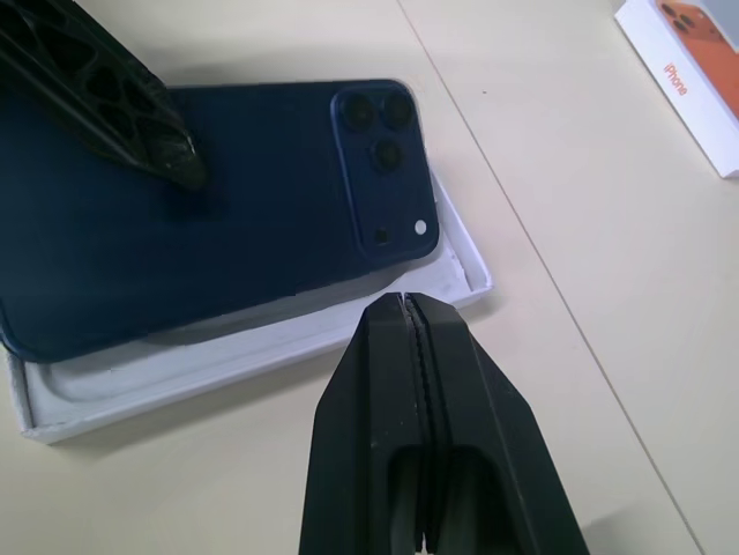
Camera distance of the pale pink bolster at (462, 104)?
The camera can't see the pale pink bolster from here.
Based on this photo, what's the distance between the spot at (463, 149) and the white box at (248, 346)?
18.1 centimeters
